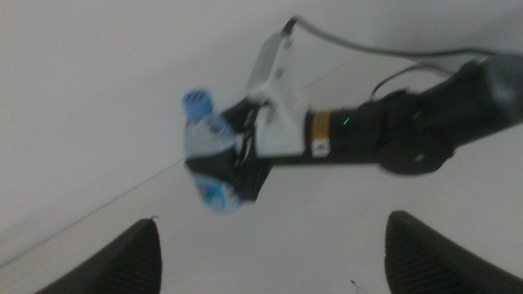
How far ahead of your fingertips is the bottle, counting only the way the gripper faces, in centimetres?
25.7 cm
Please check if the fingers are aligned to the bottle within 5 cm.
no
